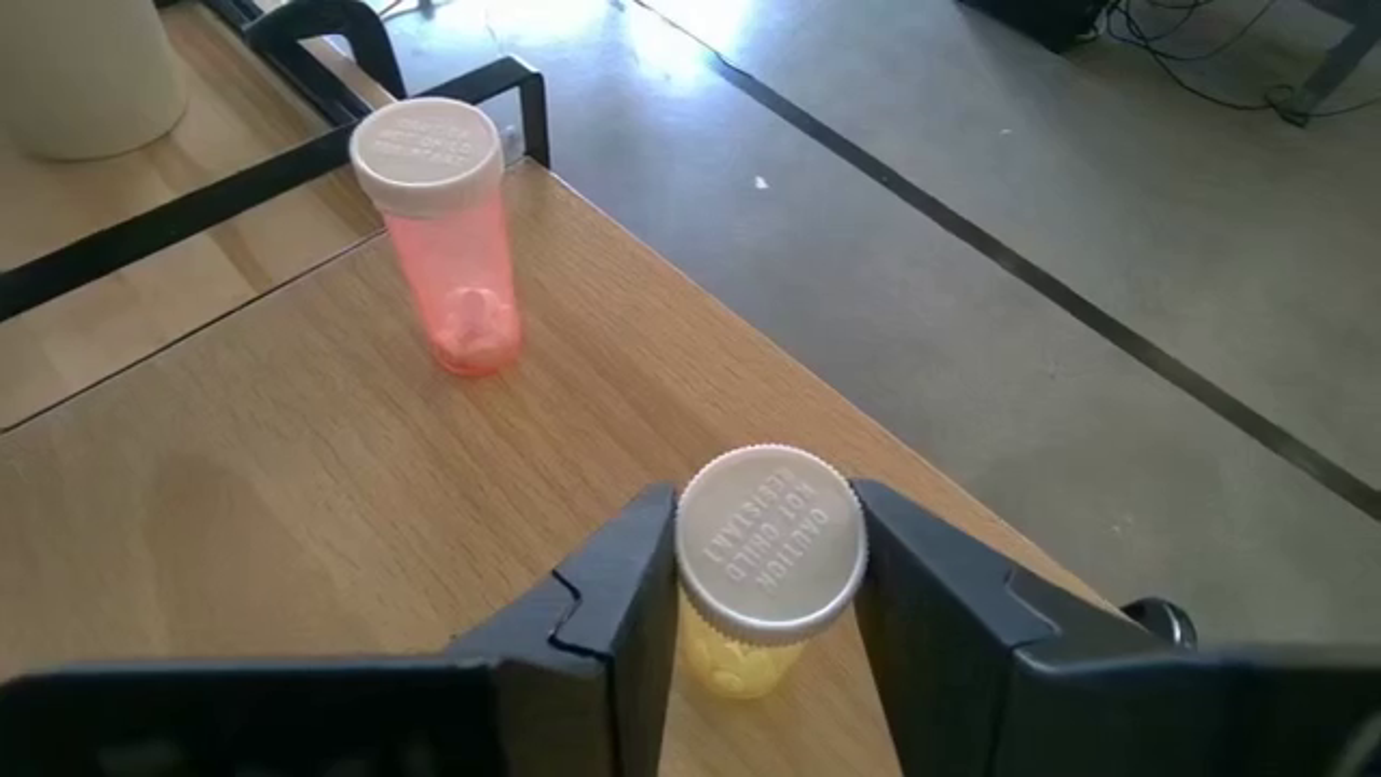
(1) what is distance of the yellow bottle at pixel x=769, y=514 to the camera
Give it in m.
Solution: 0.095 m
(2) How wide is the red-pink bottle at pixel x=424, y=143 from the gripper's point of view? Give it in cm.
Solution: 2.4 cm
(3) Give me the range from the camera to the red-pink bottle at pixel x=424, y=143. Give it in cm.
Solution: 12.8 cm
